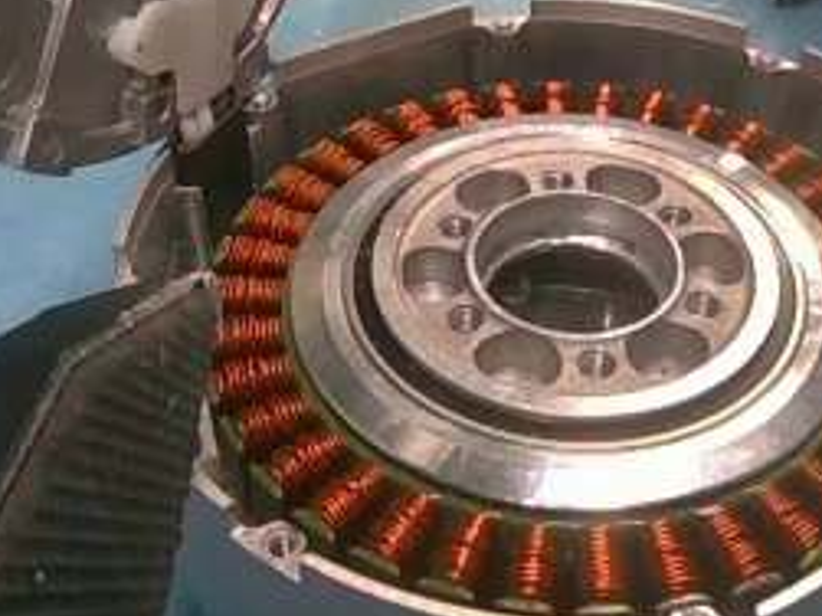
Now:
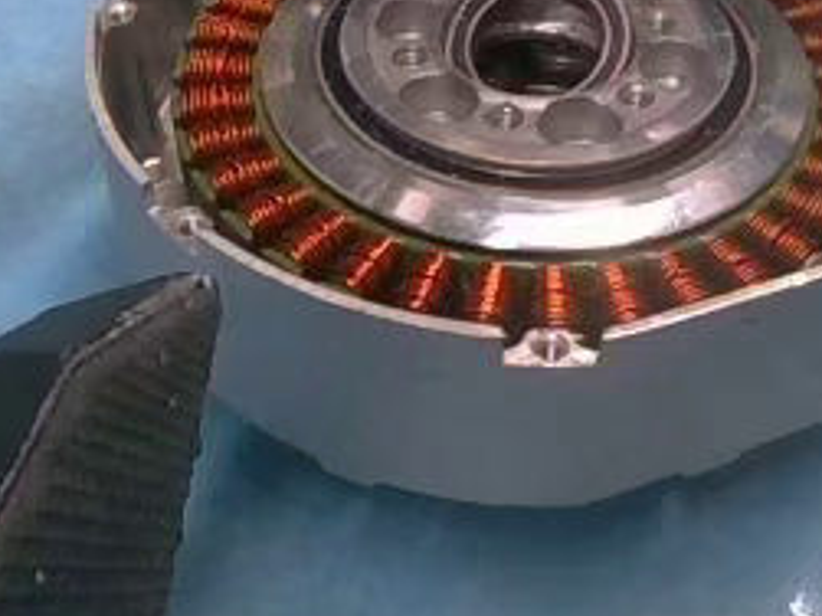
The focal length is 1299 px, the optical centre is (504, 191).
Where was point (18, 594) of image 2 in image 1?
on the gripper
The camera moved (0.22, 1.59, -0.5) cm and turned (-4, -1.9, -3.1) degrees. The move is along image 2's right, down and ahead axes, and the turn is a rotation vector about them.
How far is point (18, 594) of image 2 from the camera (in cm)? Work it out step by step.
In image 1: it moves with the camera, so can't triangulate
Depth ≈ 6.7 cm
